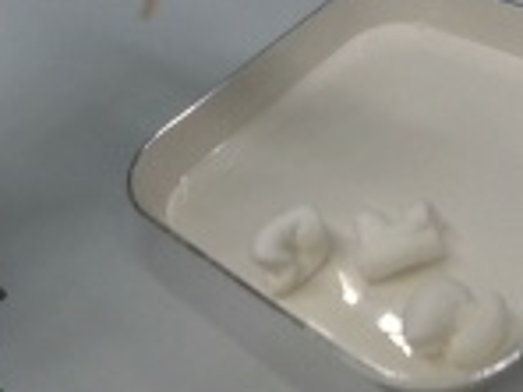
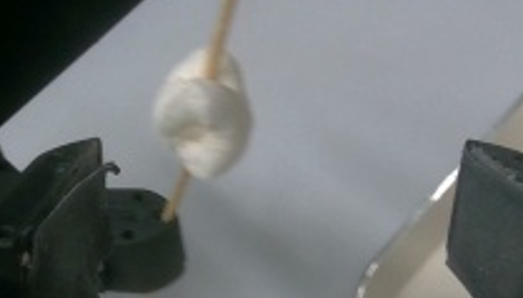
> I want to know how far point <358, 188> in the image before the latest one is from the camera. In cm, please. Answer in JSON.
{"value_cm": 25.8}
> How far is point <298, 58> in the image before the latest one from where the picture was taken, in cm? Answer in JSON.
{"value_cm": 30.6}
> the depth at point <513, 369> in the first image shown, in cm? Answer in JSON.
{"value_cm": 20.0}
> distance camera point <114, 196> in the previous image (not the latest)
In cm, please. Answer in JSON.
{"value_cm": 29.0}
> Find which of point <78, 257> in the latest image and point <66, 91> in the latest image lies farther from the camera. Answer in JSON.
{"value": "point <66, 91> in the latest image"}
